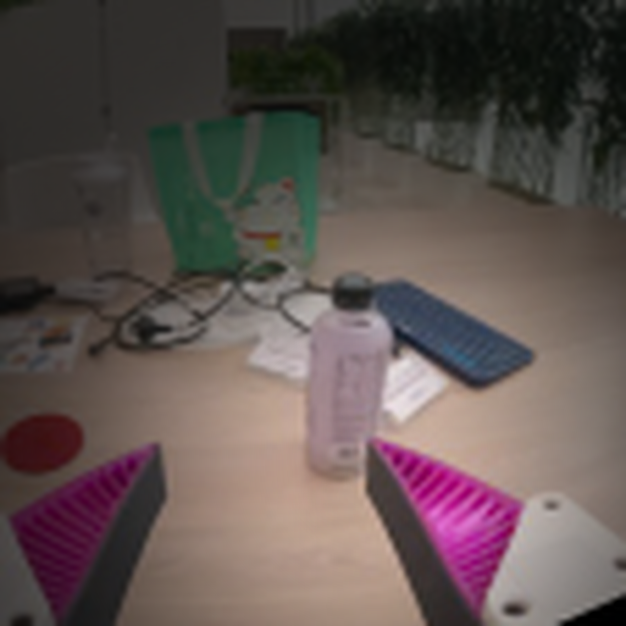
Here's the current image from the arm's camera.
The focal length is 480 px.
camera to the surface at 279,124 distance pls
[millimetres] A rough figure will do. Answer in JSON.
{"answer_mm": 702}

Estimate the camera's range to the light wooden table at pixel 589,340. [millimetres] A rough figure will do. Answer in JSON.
{"answer_mm": 610}

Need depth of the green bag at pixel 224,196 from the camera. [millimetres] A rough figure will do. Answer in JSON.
{"answer_mm": 738}

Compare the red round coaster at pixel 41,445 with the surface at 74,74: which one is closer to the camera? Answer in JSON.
{"answer": "red round coaster at pixel 41,445"}

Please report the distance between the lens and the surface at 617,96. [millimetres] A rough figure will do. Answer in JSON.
{"answer_mm": 2048}

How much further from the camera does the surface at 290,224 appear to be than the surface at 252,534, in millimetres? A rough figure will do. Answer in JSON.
{"answer_mm": 422}

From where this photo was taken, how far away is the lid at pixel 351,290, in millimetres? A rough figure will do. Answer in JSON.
{"answer_mm": 359}

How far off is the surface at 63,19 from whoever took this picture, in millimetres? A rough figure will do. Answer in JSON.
{"answer_mm": 2306}

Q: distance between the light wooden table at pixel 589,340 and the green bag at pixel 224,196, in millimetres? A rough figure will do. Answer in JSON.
{"answer_mm": 597}

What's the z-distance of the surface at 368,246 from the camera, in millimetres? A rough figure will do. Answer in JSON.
{"answer_mm": 956}

